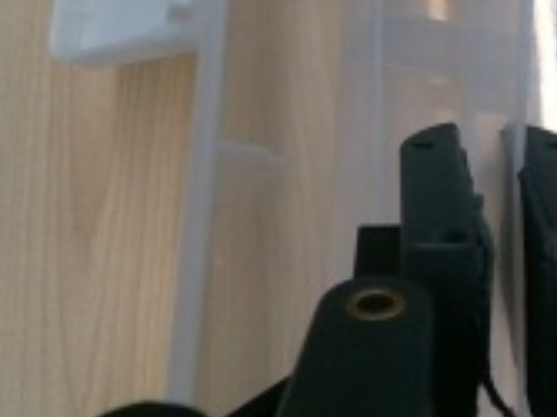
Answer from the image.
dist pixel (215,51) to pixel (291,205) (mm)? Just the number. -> 105
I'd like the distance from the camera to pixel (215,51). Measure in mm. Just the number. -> 161
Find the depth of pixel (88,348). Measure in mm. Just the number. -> 243
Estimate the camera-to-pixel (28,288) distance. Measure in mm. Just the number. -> 241
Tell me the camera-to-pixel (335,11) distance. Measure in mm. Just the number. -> 269
